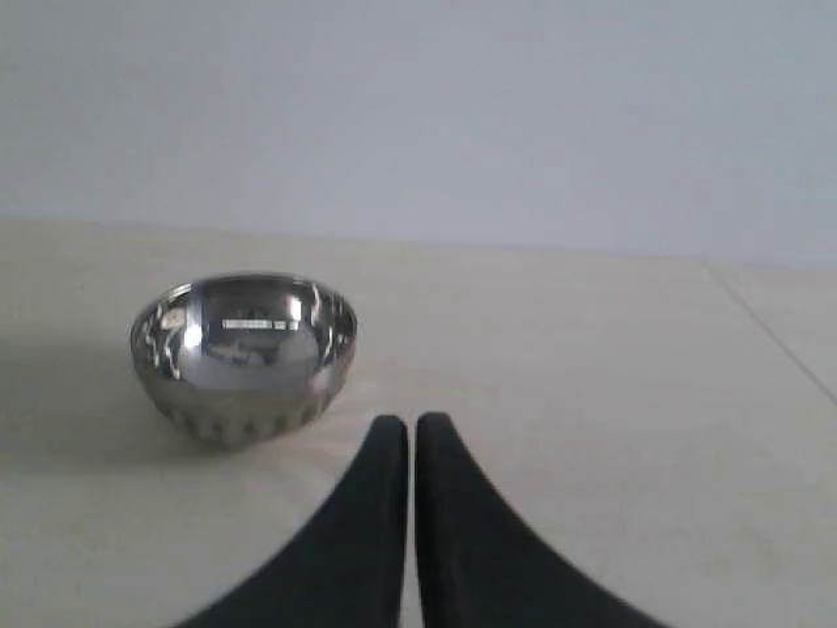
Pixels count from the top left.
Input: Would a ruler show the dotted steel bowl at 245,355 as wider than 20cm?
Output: no
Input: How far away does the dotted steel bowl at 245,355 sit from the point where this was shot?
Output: It's about 18.0in away.
